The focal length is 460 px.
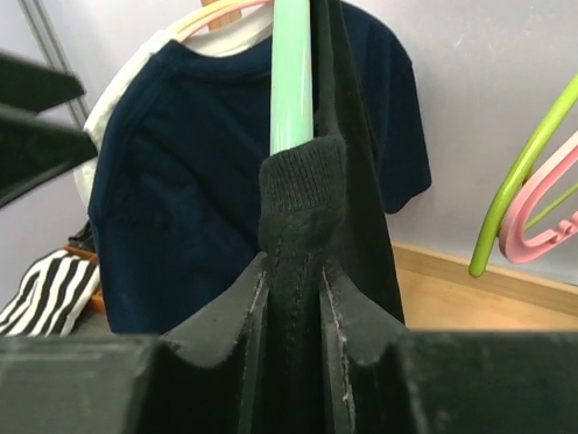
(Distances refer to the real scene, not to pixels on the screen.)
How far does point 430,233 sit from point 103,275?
0.567 m

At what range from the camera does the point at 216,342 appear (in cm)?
7.6

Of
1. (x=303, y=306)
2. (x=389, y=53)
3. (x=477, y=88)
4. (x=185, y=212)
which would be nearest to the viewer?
(x=303, y=306)

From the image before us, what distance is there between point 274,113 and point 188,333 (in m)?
0.071

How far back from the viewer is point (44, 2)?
0.865 meters

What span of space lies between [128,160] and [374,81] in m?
0.322

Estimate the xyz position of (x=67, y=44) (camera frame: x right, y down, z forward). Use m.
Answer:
(-0.441, -0.342, 0.908)

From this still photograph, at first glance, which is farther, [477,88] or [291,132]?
[477,88]

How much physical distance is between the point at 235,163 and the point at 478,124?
0.385m

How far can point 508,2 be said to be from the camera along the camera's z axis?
0.555 metres

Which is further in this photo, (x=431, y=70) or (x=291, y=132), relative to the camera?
(x=431, y=70)

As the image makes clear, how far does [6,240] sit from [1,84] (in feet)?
2.526

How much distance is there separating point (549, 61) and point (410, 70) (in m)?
0.176

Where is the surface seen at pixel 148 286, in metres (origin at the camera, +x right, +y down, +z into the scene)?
(-0.152, 0.075, 0.502)

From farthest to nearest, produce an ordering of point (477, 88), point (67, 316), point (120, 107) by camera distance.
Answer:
point (67, 316) > point (477, 88) > point (120, 107)

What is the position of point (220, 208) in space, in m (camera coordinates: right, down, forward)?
(-0.076, -0.010, 0.518)

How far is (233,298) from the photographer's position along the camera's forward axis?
0.103m

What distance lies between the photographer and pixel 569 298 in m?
0.665

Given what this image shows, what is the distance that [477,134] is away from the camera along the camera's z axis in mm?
679

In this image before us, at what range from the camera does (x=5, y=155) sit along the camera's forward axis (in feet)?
0.611

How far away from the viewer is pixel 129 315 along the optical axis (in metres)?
0.513

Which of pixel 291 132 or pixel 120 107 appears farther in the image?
pixel 120 107

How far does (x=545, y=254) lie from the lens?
75.5 cm
